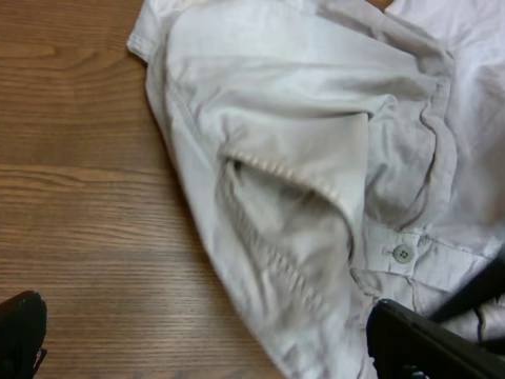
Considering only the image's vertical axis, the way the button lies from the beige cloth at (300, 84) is down.
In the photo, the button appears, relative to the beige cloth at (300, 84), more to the right.
